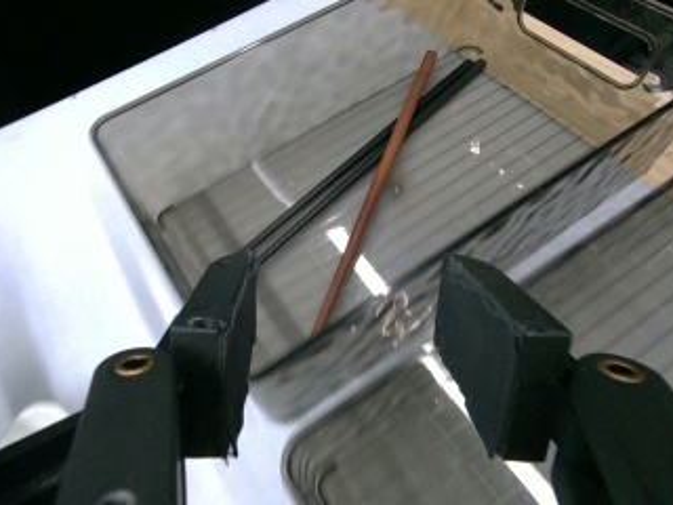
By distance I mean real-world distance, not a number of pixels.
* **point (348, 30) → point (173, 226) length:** 157 mm
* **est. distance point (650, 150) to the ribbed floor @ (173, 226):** 258 mm
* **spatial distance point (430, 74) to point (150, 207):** 206 mm
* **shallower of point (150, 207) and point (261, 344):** point (261, 344)
